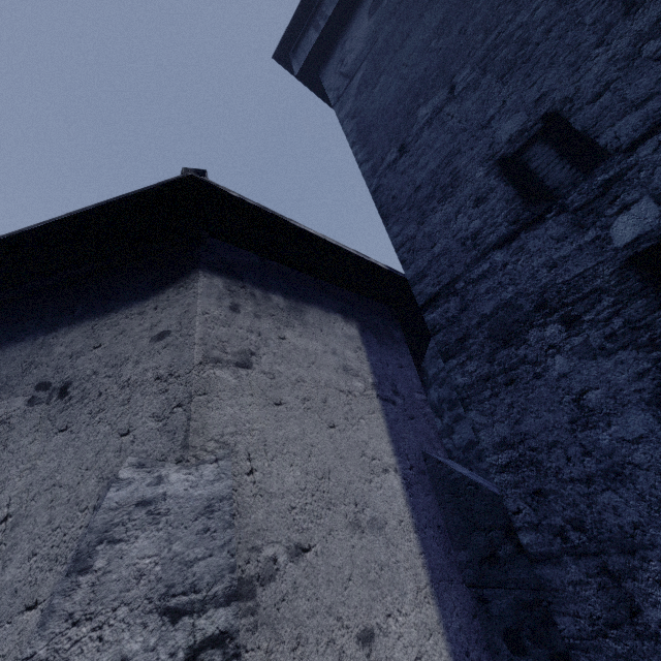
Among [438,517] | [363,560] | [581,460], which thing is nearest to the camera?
[581,460]

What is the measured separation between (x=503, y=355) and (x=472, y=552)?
1843 millimetres

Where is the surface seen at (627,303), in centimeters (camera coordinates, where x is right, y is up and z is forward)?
(210, 19, 234)

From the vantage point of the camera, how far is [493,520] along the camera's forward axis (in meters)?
3.07

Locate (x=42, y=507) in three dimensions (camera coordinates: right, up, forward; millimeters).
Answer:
(-1934, -1191, 2223)

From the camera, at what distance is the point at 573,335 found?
2551 millimetres

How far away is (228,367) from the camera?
2738mm

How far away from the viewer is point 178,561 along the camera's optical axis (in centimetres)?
144

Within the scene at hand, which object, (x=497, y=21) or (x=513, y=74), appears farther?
(x=497, y=21)

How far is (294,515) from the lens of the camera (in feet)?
7.85

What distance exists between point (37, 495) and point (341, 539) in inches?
85.2

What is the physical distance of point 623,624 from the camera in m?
2.01

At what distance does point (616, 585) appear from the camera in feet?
6.78

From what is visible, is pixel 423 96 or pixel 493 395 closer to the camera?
pixel 493 395

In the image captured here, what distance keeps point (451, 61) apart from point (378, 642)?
6145mm

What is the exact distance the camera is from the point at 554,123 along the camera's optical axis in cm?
305

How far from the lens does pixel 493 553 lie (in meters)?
2.97

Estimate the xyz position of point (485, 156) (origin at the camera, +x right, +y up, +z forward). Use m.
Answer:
(1.68, 1.88, 3.56)

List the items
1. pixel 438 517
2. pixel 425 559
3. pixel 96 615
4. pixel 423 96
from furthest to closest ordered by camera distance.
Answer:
pixel 423 96 → pixel 438 517 → pixel 425 559 → pixel 96 615

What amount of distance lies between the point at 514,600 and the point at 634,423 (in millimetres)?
1841

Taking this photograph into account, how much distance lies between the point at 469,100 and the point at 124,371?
15.4 feet

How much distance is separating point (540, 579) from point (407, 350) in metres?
2.79

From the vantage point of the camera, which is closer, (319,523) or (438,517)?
(319,523)
